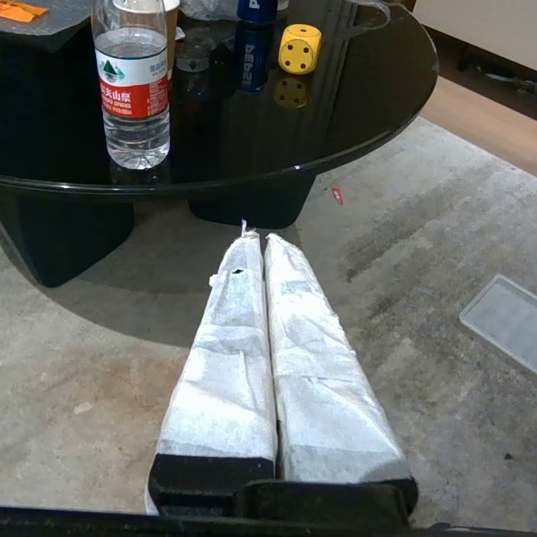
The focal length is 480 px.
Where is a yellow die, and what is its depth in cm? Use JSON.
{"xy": [299, 48], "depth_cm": 62.7}
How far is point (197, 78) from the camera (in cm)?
63.6
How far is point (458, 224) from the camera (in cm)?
112.4
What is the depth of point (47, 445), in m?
0.73
